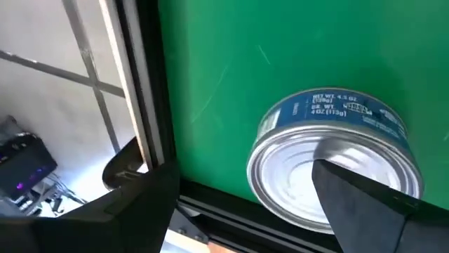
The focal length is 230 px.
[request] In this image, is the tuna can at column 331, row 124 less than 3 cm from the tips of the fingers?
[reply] nope
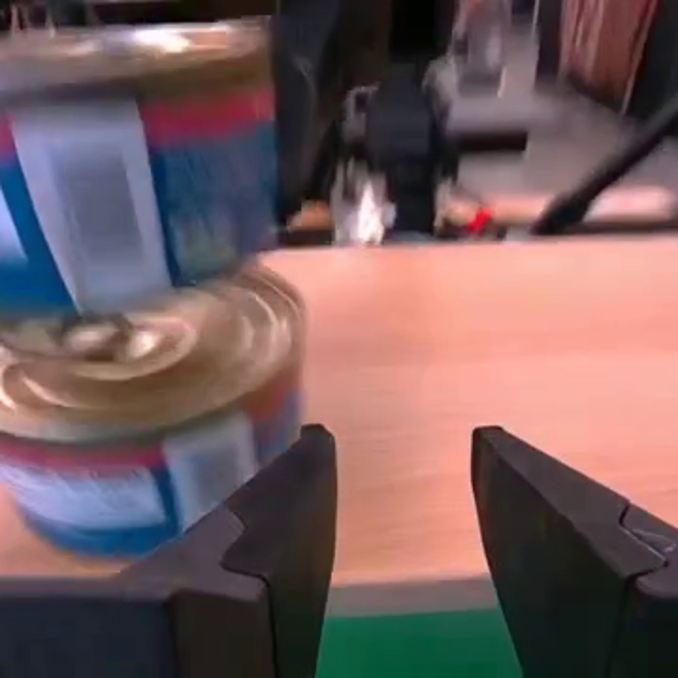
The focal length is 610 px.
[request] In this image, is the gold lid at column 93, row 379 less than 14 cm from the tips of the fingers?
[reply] yep
